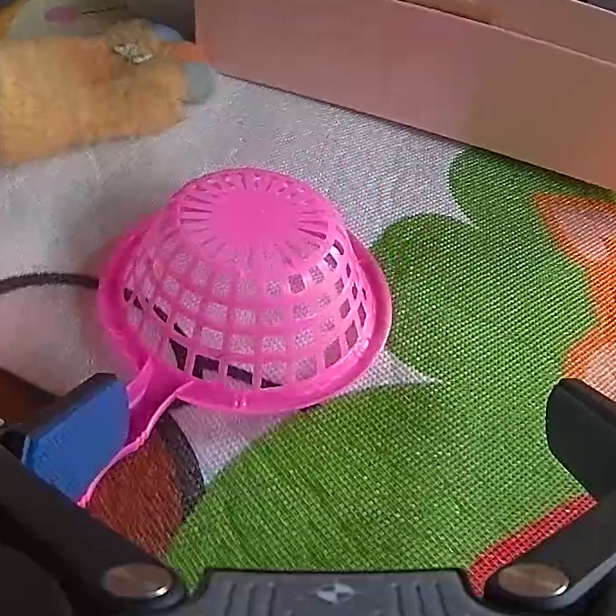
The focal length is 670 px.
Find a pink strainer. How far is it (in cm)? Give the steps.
Location: (242, 297)
Opposite edges: (199, 178), (263, 413)
Size in the image = sqrt((263 - 199)^2 + (413 - 178)^2) = 244 px
True size ≈ 5.5 cm
Depth = focal length * true size / size in the image = 670 * 5.5 / 244 = 15.1 cm
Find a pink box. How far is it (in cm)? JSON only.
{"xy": [593, 94], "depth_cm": 21.3}
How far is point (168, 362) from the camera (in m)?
0.14
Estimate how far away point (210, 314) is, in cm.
13.9
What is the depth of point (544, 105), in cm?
22.4
